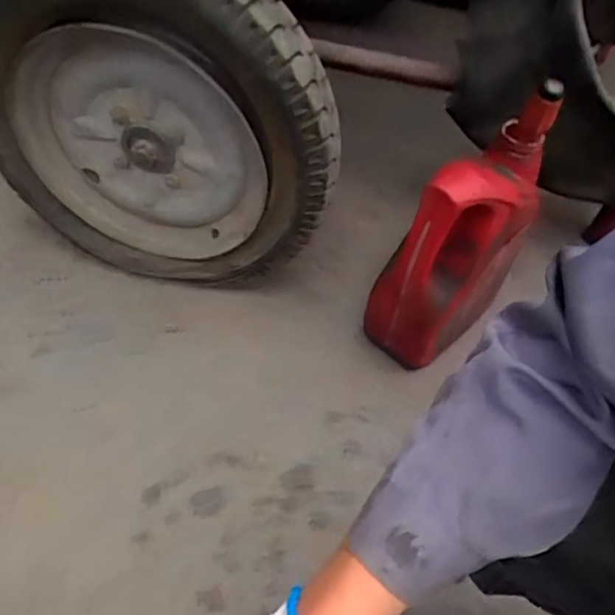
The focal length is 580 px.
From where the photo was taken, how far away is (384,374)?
0.796 m

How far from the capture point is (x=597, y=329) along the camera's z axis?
1.049ft

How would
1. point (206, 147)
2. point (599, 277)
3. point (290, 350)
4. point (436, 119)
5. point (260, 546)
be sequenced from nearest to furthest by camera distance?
point (599, 277) → point (260, 546) → point (206, 147) → point (290, 350) → point (436, 119)

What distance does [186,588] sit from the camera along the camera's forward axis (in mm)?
607

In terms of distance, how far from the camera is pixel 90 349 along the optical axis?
0.776m

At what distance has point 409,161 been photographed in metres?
1.272

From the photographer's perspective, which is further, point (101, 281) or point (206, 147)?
point (101, 281)

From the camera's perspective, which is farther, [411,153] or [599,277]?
[411,153]

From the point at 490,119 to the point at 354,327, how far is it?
1.159 ft

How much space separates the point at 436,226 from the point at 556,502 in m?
0.342

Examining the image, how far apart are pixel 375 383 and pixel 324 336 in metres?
0.099

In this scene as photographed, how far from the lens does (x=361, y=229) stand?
2.932ft

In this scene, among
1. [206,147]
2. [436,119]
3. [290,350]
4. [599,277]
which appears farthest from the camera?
[436,119]

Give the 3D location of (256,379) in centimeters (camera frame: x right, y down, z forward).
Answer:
(-6.8, 9.5, 77.2)

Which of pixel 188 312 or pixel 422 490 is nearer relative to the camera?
pixel 422 490

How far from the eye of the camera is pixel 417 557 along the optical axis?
12.46 inches

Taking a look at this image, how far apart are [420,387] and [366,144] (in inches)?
21.30

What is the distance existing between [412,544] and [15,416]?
0.579m

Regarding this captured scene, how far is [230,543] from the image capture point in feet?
2.080

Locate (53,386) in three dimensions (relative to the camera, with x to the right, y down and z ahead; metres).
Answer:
(-0.322, 0.100, 0.739)

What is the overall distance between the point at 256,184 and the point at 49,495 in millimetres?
440

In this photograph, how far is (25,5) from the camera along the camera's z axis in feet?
2.034

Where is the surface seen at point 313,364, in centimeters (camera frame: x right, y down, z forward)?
(0.9, 7.8, 79.2)
